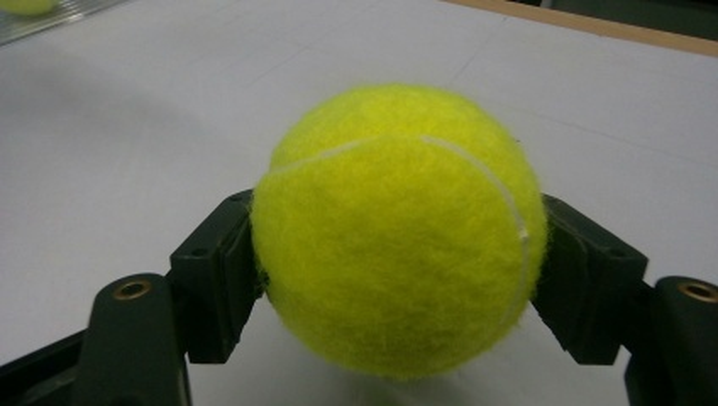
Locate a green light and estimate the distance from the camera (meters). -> There isn't a green light in this view.
how far apart the surface at 200,126 and the fuzzy yellow-green tennis ball seen at 398,229
Give it in meters. -> Close to 0.208 m.
Let me know whether the surface at 263,354 is farther from the camera than 0.3 m. Reply YES or NO. -> NO
